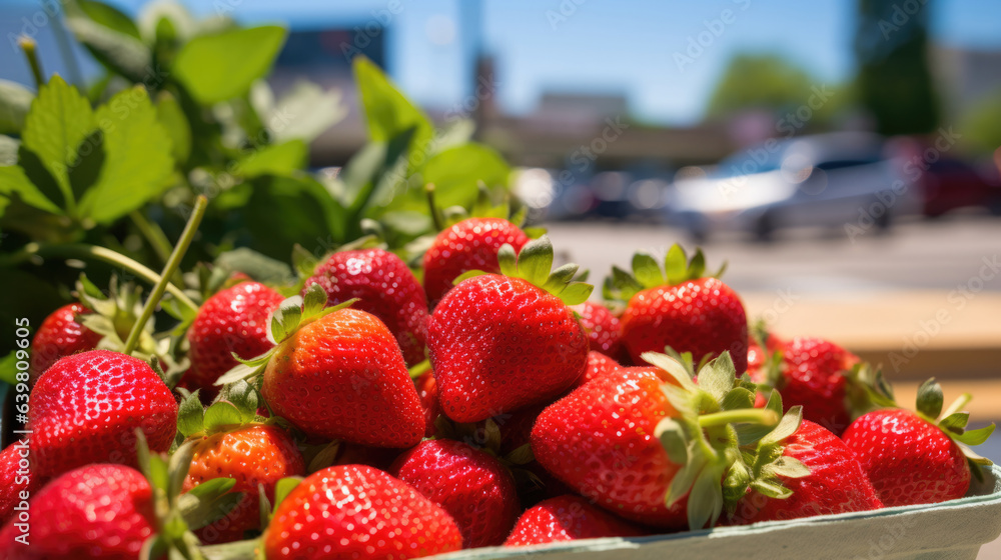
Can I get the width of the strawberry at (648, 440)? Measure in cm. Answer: 4
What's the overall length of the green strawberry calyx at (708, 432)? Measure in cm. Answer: 3
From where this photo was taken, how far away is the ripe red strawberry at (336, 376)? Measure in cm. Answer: 23
